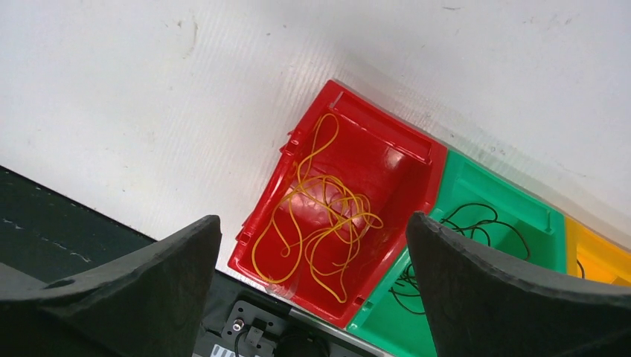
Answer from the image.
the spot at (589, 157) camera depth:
11.6 inches
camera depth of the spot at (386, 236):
10.9 inches
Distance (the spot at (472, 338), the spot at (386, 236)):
7.5 inches
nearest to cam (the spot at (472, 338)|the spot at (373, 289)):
The spot at (472, 338)
